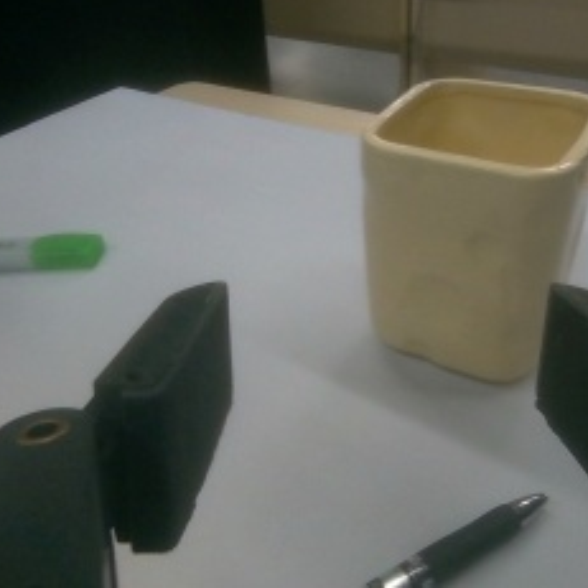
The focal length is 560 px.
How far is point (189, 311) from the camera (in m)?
0.09
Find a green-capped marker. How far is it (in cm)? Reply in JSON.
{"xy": [14, 255], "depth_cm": 35.4}
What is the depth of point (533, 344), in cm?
24.3
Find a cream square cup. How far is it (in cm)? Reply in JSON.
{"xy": [482, 225], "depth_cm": 20.6}
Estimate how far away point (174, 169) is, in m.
0.46
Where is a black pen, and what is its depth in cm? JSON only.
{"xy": [459, 546], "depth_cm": 19.1}
